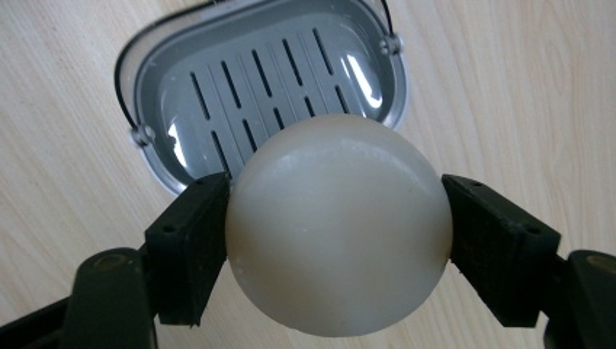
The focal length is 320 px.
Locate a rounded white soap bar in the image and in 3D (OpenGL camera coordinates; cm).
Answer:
[337,224], at (0.7, -1.2, -7.6)

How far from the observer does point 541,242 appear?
0.213 feet

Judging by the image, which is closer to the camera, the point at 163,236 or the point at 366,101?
the point at 163,236

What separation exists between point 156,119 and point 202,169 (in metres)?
0.039

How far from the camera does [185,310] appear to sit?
0.069m

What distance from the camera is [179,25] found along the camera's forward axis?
0.175 m

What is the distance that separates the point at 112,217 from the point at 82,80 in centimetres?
8.2

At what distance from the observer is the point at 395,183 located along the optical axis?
2.96 inches

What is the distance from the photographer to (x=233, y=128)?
7.51 inches

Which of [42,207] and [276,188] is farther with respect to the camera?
[42,207]

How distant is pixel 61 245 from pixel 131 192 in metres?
0.056

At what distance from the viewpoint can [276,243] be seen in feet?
0.259

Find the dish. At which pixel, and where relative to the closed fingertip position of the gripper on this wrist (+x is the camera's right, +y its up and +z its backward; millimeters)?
(240, 80), offset (-48, 62, -73)

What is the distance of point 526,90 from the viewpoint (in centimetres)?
21.4

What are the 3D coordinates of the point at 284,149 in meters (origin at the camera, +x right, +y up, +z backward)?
(-0.006, 0.006, -0.076)

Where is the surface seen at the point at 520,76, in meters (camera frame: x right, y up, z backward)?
(0.144, 0.066, -0.211)

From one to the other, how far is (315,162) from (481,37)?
7.41 inches

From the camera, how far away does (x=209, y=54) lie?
7.11 inches

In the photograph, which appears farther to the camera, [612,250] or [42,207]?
[612,250]
